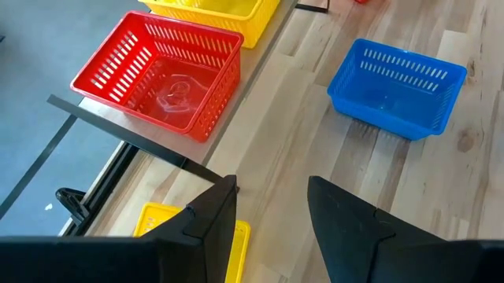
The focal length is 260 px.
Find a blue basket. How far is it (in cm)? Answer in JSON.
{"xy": [394, 89], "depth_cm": 41.2}
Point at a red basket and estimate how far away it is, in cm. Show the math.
Position in the image: (160, 71)
Edge pixels: (104, 42), (232, 93)
Span in the image = √((232 − 104)² + (93 − 42)²) = 138 px
Physical span ≈ 15.3 cm
Depth = focal length × physical span / span in the image = 260 × 15.3 / 138 = 28.8 cm
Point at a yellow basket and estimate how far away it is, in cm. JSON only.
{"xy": [158, 212], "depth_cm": 36.0}
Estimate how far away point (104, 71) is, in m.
0.28
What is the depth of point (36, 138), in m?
1.55
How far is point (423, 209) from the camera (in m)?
0.34
